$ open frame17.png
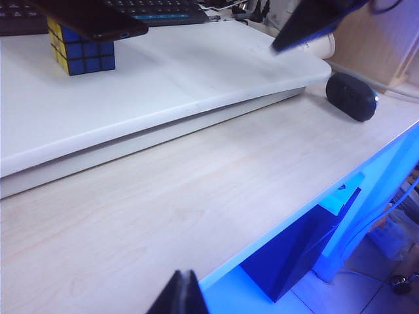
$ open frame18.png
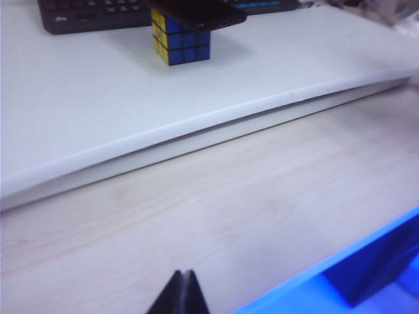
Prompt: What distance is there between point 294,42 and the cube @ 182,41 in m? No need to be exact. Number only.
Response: 0.18

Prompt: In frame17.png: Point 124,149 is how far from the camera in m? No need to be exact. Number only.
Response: 0.33

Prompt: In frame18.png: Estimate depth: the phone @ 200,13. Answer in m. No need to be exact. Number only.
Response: 0.33

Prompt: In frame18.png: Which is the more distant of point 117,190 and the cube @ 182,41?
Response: cube @ 182,41

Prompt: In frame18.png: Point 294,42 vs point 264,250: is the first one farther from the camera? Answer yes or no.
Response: Yes.

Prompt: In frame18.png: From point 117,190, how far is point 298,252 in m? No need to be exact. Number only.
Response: 0.18

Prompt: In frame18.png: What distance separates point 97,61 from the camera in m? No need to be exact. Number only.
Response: 0.37

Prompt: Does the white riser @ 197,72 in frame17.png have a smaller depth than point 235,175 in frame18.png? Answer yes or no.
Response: No.

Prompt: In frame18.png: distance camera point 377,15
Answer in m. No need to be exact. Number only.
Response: 0.63

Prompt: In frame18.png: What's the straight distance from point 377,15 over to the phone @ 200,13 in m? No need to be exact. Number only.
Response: 0.50

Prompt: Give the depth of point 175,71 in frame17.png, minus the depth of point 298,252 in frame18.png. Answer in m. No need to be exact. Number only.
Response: 0.15

